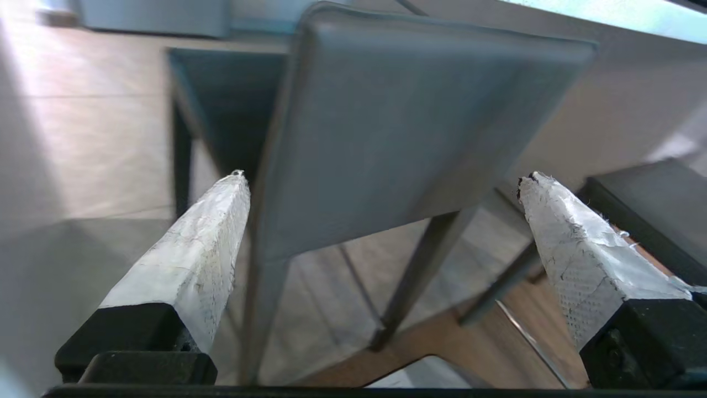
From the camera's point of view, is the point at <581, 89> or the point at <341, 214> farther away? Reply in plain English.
When the point at <341, 214> and the point at <581, 89> are compared by camera distance, the farther is the point at <581, 89>.
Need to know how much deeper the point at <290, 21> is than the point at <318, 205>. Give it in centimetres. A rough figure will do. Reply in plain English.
Measured from the camera, the point at <290, 21> sits behind the point at <318, 205> by 170 cm.
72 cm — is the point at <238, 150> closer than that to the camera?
Yes.
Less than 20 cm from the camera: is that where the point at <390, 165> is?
No.
